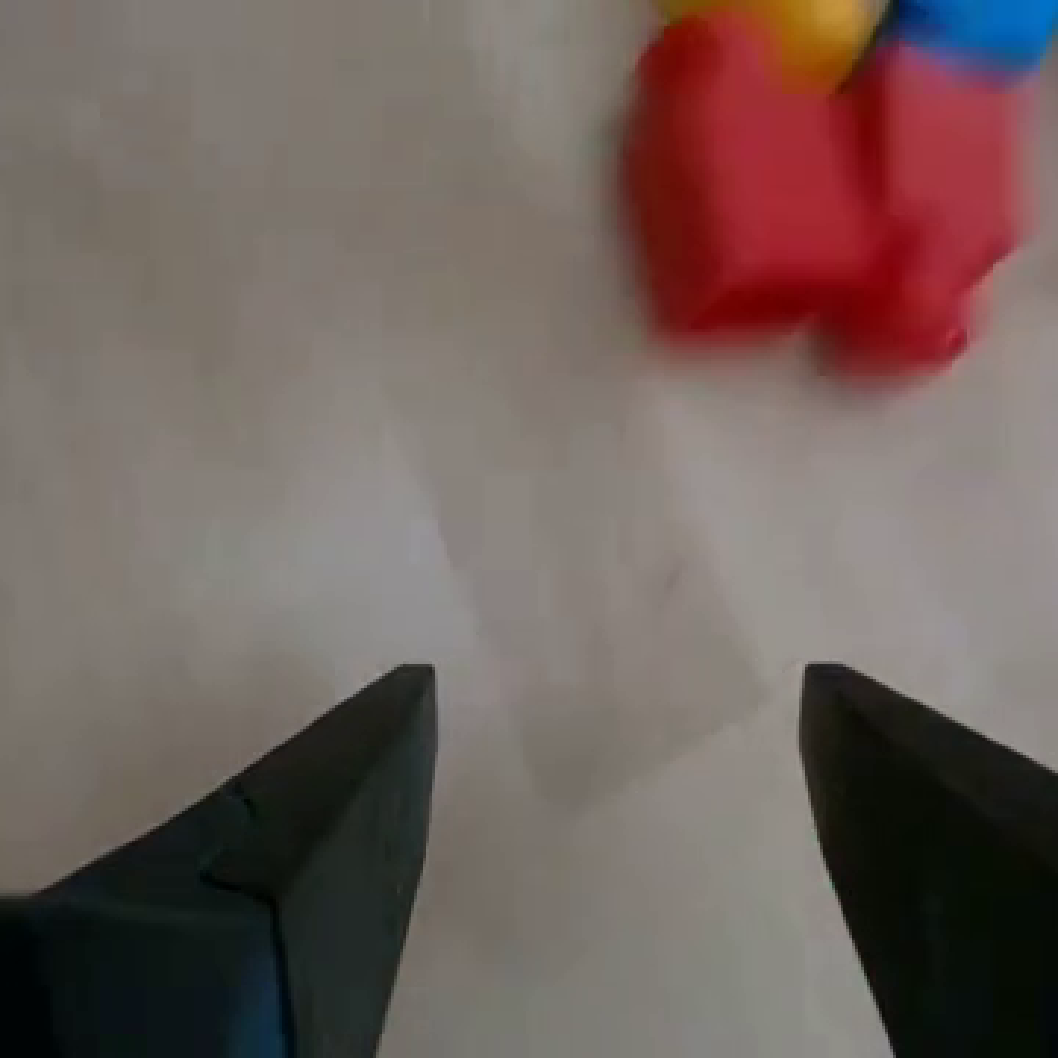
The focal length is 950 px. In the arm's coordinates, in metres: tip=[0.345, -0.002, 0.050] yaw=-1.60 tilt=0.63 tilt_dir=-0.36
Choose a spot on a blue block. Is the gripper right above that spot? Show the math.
Blue block: at (1009, 48)
Spot straight below the gripper: (510, 718)
Error right in the picture ≈ 0.096 m
Error up in the picture ≈ 0.135 m
Picture right, in the arm's axes = (cos(yaw), sin(yaw)) = (cos(-1.60), sin(-1.60)) = (-0.029, -1.000)
Picture up, in the arm's axes = (-sin(yaw), cos(yaw)) = (1.000, -0.029)
Move = error right × picture right + error up × picture up = 0.096 × (-0.029, -1.000) + 0.135 × (1.000, -0.029) = (0.132, -0.100) m
Goal = tip + move = (0.345, -0.002) + (0.132, -0.100) = (0.477, -0.102) m
Length of the move = √(0.132² + (-0.100)²) = 0.166 m
Lined up (within 0.02 m)? 0.166 ≥ 0.02, so no
